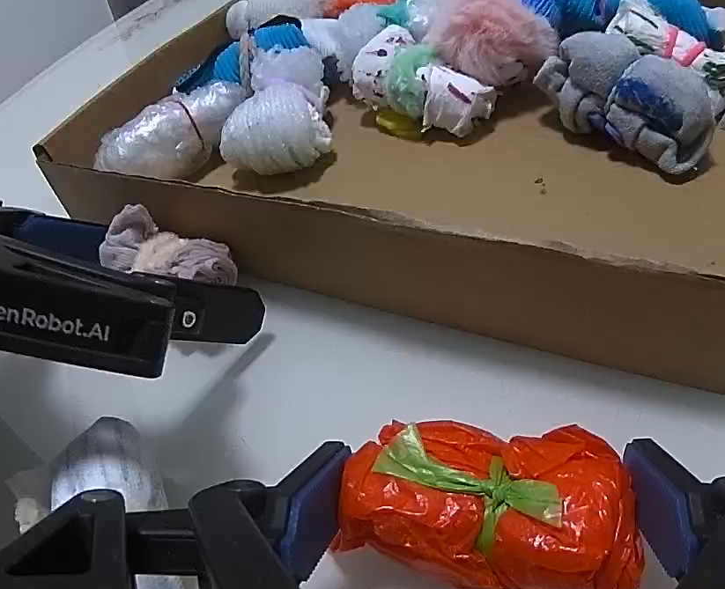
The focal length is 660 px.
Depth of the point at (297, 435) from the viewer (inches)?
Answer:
7.8 in.
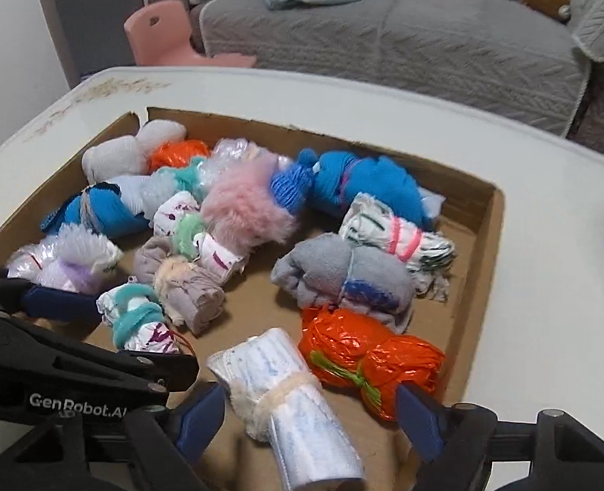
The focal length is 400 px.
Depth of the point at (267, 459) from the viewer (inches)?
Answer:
6.9 in.
